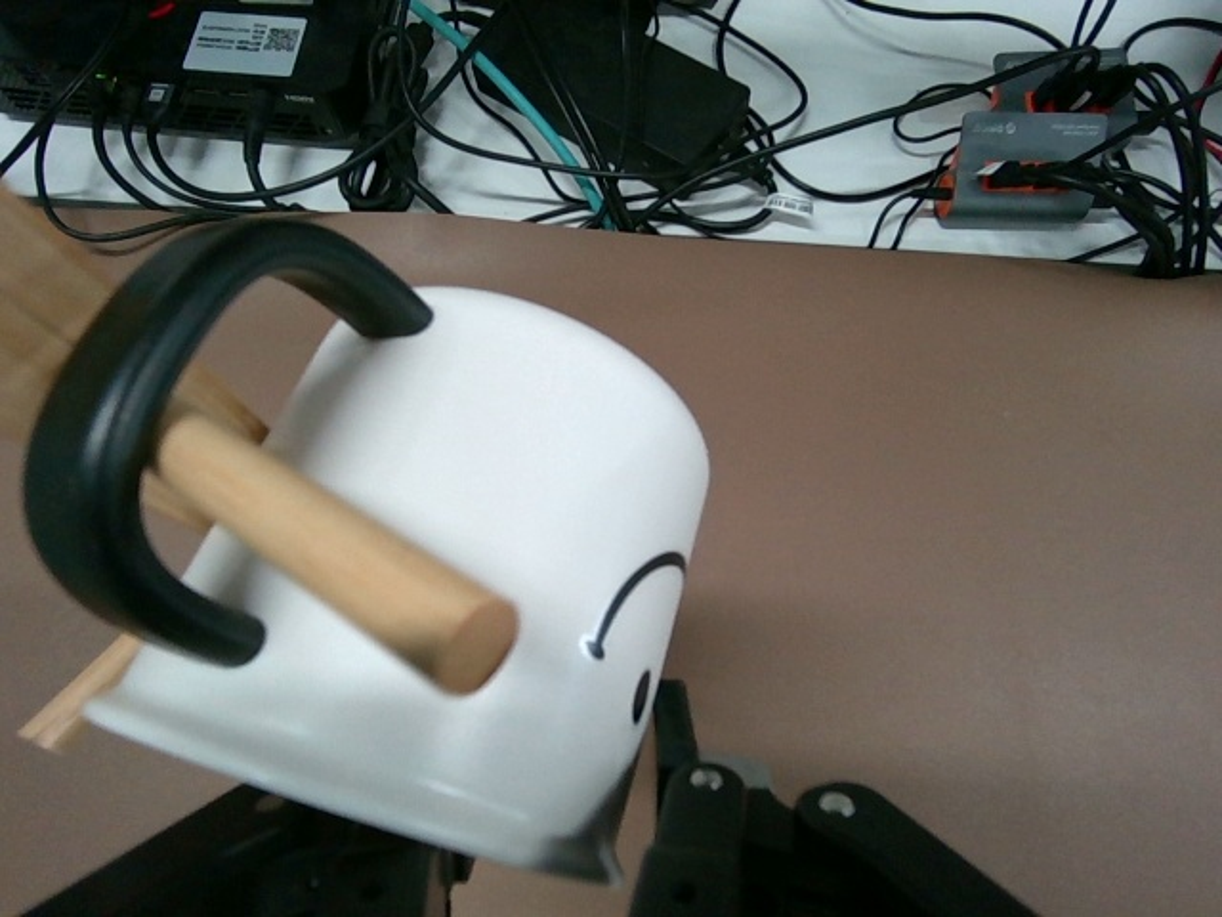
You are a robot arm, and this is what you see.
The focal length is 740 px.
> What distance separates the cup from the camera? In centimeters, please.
10.8
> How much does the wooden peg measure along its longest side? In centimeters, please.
4.4
